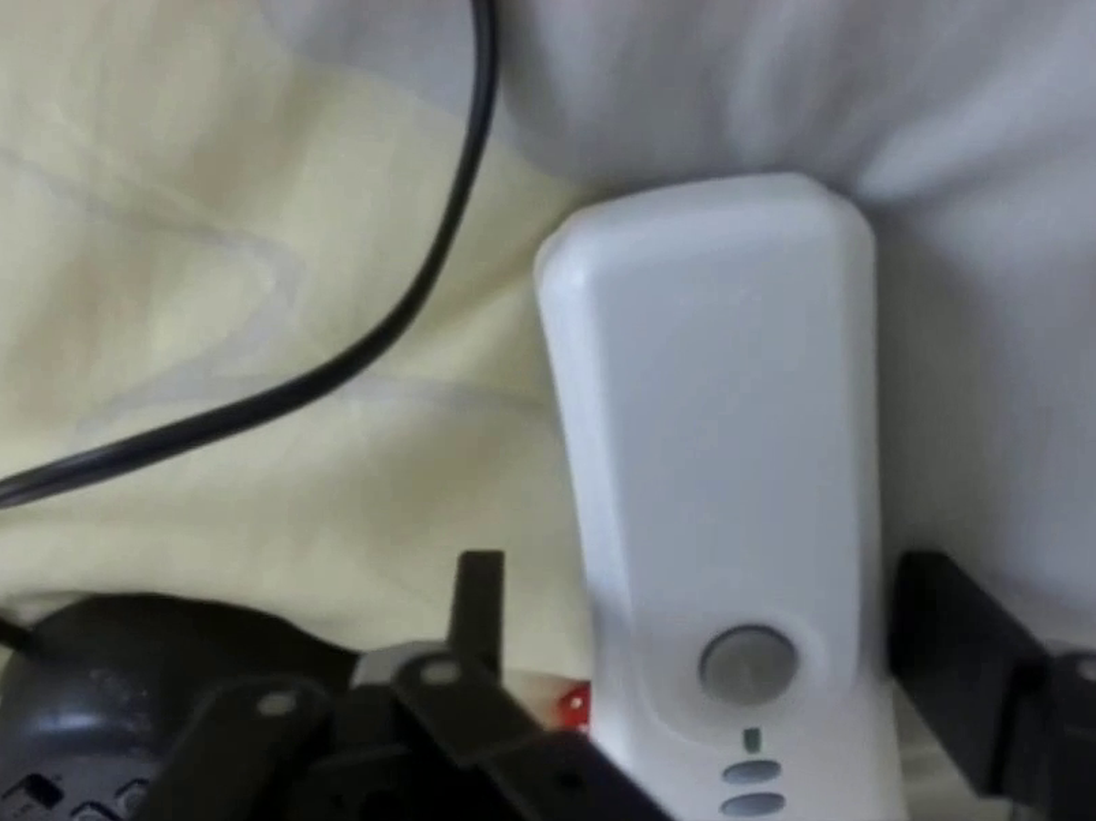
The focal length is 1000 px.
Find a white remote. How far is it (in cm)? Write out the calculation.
Position in the image: (730, 450)
Opposite edges: (578, 518), (880, 500)
Apparent size = √((880 − 578)² + (518 − 500)²) = 303 px
True size ≈ 4.4 cm
Distance = focal length × true size ÷ apparent size = 1000 × 4.4 ÷ 303 = 14.5 cm
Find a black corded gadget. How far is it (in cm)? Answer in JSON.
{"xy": [97, 703], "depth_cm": 19.2}
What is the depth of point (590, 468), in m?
0.15
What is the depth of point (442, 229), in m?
0.14
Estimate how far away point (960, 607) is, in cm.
14.0
